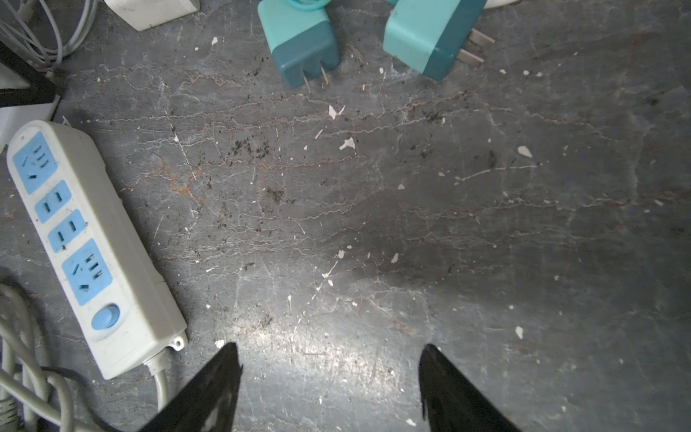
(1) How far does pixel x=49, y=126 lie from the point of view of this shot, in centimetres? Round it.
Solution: 18 centimetres
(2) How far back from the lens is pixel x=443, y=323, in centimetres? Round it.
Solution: 16 centimetres
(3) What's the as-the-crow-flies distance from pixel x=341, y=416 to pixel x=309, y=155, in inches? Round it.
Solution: 7 inches
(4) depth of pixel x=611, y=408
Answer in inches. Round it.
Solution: 6 inches
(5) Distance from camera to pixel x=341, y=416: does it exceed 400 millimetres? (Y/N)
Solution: N
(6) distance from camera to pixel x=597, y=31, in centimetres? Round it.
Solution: 15 centimetres
